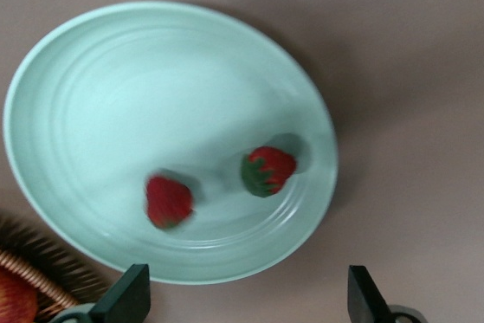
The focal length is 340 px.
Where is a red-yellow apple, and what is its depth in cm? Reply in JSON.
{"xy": [13, 295], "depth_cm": 23.9}
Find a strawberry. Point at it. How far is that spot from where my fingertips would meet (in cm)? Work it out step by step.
Where the fingertips would meet: pixel (250, 272), depth: about 16.4 cm
Strawberry: pixel (267, 167), depth: about 20.3 cm
Forward = object depth - fingertip depth = 20.3 - 16.4 = 3.9 cm
Right of the fingertips: about 0.8 cm
Down from the fingertips: about -4.9 cm
Total distance = sqrt(forward^2 + right^2 + down^2) = sqrt(3.9^2 + 0.8^2 + (-4.9)^2) = 6.3 cm
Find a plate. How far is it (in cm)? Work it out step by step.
Position in the image: (138, 89)
Edges: (8, 94), (333, 188)
Apparent size = sqrt((333 - 8)^2 + (188 - 94)^2) = 338 px
Real size: about 19.2 cm
Distance from the camera = focal length * real size / apparent size = 340 * 19.2 / 338 = 19.3 cm
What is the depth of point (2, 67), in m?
0.20
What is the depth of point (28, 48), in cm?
19.8
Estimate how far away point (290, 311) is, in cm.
31.0
